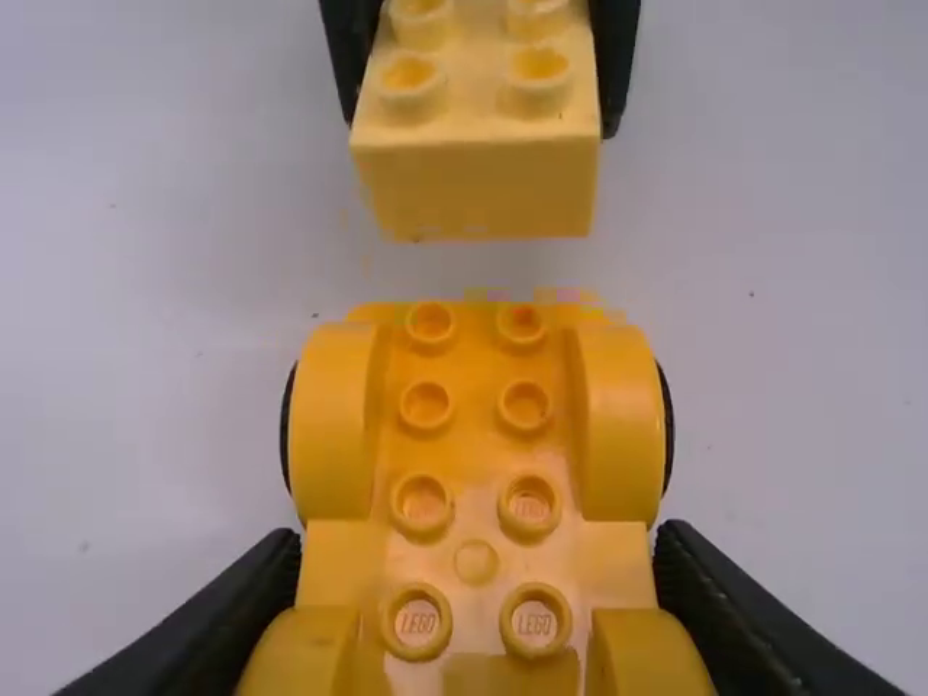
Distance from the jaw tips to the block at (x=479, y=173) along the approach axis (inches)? About 0.3 inches
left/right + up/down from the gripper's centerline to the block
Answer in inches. 0.0 inches left, 2.4 inches up
